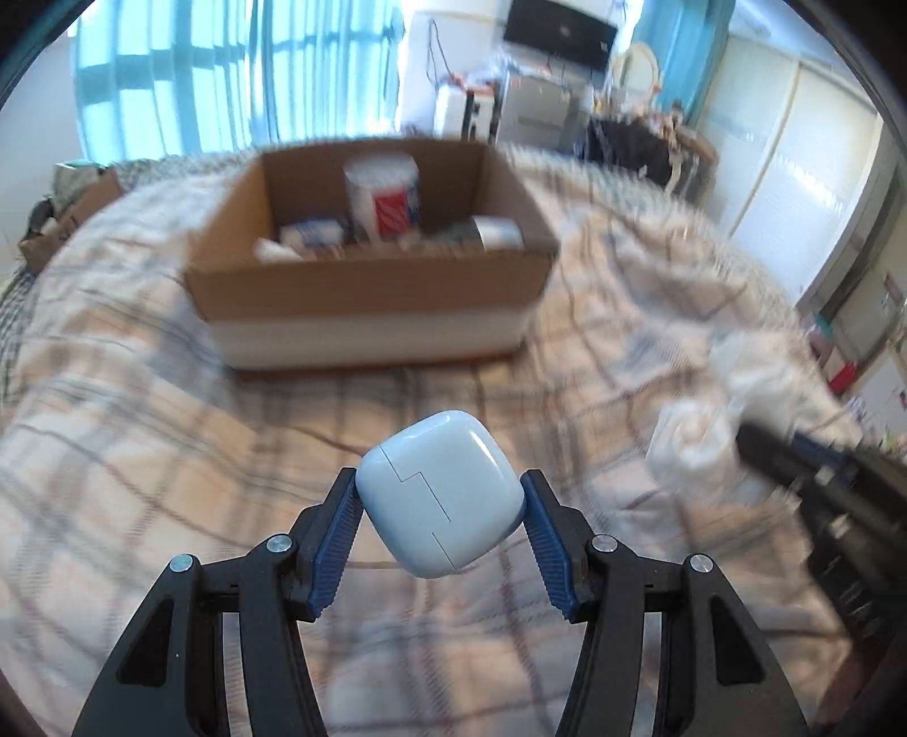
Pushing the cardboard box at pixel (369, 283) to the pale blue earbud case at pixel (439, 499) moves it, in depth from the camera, closer
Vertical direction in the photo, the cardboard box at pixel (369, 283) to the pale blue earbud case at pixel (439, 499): down.
